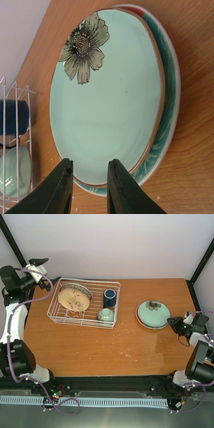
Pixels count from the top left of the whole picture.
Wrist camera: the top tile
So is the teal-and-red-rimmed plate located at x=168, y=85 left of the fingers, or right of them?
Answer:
right
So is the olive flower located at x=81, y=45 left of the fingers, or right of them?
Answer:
left
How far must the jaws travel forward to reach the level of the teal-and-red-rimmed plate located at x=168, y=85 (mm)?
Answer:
55
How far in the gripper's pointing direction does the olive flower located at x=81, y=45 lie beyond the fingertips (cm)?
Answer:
17.8
